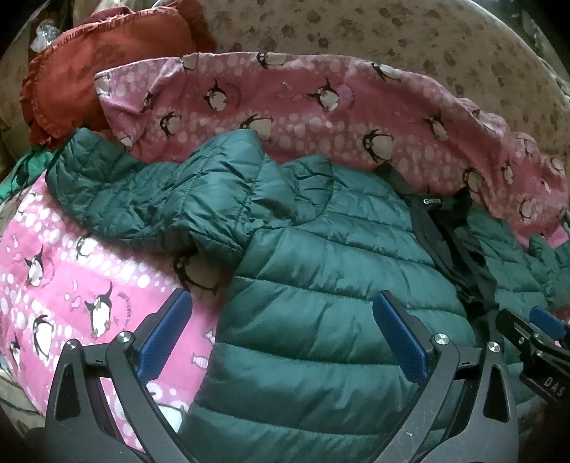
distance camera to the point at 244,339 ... 12.1 centimeters
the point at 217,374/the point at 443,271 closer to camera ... the point at 217,374
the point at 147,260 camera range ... 19.0 centimeters
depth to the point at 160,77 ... 25.8 centimeters
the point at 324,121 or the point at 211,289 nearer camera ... the point at 211,289
